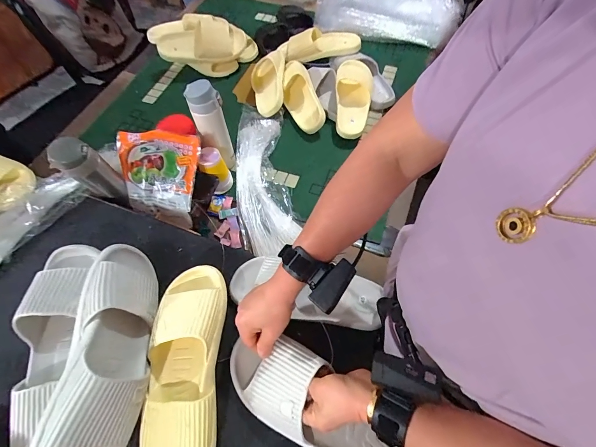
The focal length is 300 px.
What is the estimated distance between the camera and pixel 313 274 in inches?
15.76

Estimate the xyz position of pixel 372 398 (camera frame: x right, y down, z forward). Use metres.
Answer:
(0.084, 0.196, 0.342)

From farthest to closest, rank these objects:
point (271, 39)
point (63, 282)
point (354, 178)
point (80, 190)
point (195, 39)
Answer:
1. point (271, 39)
2. point (195, 39)
3. point (80, 190)
4. point (63, 282)
5. point (354, 178)

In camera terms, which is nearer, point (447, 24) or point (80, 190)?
point (80, 190)

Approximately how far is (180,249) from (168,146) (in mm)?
225

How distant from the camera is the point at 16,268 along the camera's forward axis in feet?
1.791

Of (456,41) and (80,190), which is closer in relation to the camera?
(456,41)

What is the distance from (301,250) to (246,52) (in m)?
0.843

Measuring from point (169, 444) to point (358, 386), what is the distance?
253 millimetres

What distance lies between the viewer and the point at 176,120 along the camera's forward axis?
2.295ft

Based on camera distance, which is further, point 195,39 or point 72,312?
point 195,39

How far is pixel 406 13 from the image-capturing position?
42.00 inches

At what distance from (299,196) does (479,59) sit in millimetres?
533

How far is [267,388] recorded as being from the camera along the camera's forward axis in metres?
0.419

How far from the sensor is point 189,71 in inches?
38.46

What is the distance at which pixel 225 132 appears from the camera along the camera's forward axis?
2.296ft

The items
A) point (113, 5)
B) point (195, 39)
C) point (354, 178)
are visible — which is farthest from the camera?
point (113, 5)

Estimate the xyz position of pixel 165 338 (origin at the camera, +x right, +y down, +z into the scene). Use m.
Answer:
(-0.178, 0.155, 0.410)

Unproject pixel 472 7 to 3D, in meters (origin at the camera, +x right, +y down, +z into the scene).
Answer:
(0.554, -0.687, 0.967)

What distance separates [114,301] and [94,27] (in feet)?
4.588

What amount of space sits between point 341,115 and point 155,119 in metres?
0.556

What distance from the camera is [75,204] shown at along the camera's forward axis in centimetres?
61.3

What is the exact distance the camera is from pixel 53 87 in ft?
6.213
